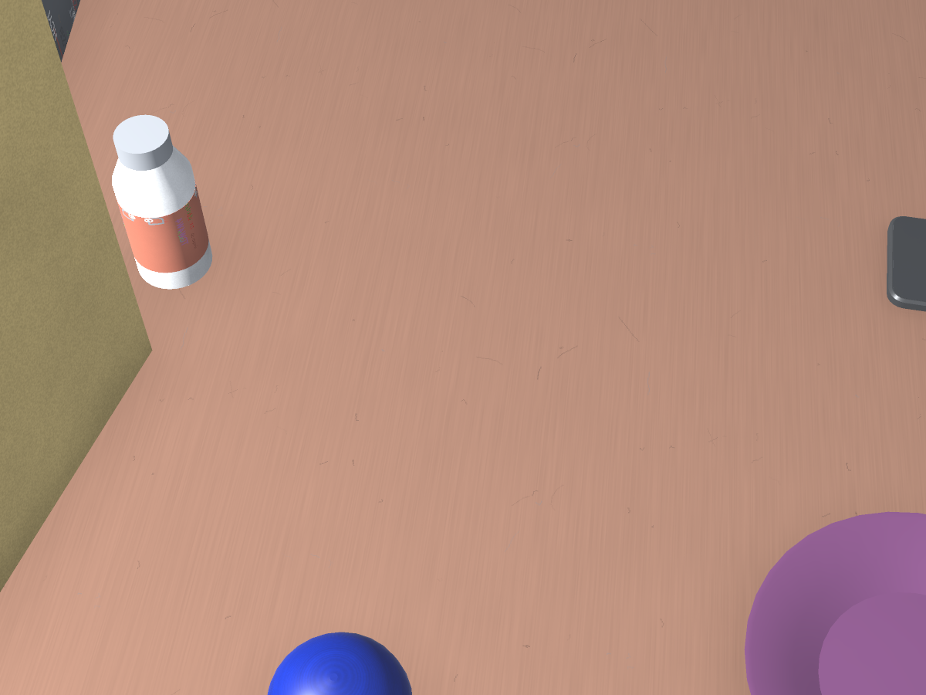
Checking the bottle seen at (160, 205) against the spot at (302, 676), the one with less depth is the spot at (302, 676).
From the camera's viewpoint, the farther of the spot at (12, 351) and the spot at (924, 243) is the spot at (924, 243).
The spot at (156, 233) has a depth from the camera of 0.768 m.
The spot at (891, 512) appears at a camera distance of 0.690 m.
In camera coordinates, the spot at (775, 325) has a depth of 0.787 m.
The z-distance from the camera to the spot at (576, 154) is 0.872 m.
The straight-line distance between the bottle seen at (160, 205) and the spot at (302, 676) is 0.289 m.
